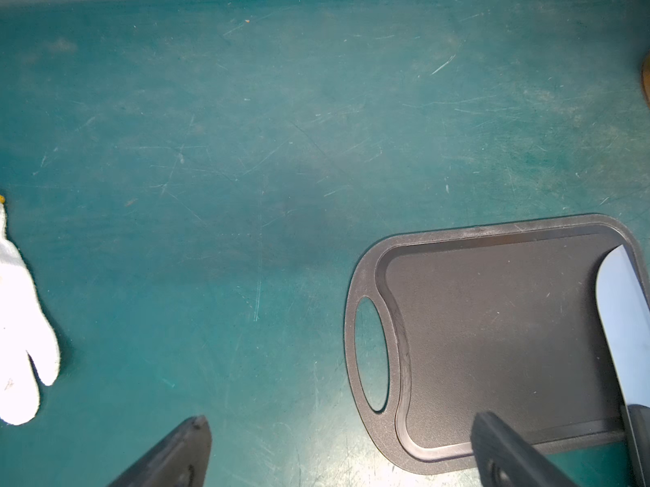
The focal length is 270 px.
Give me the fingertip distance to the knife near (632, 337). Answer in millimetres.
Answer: About 333 mm straight-line.
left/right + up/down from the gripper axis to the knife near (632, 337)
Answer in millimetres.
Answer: The gripper should go 284 mm to the right and 97 mm down.
